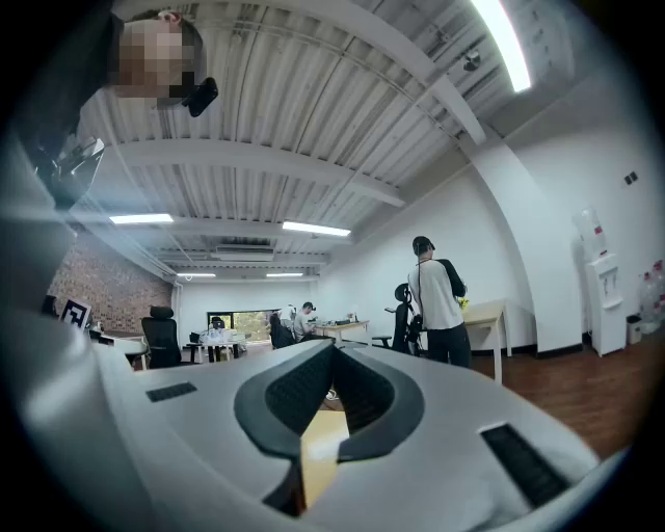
Prompt: The surface at (240, 135) is how far from the surface at (306, 323)?
Response: 2.99 m.

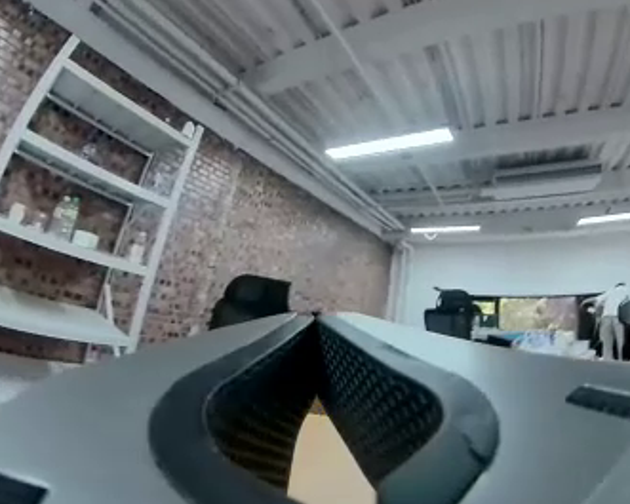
Prompt: The surface at (259, 282) is how far from the surface at (537, 156)?
Response: 3.77 m.

